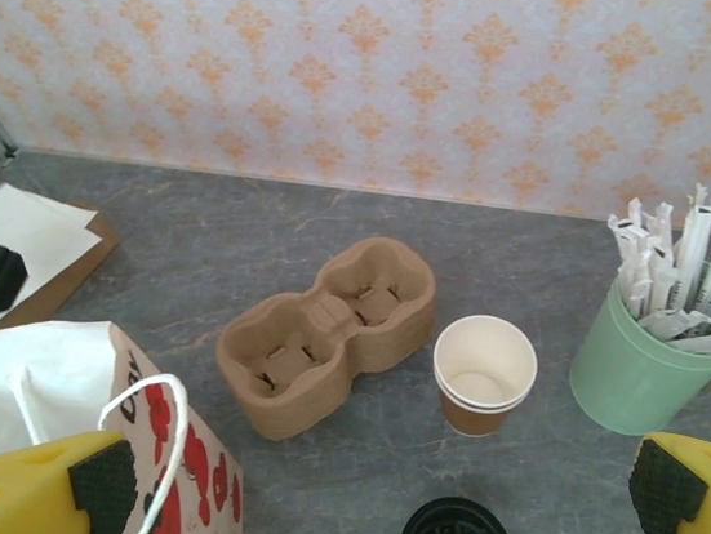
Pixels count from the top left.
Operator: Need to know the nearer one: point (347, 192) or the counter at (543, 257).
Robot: counter at (543, 257)
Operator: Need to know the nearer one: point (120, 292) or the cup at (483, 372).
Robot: cup at (483, 372)
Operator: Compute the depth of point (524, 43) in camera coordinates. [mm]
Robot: 540
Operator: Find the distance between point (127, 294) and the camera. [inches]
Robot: 25.2
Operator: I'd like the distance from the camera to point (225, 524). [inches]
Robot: 15.7
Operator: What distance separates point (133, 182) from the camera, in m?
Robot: 0.778
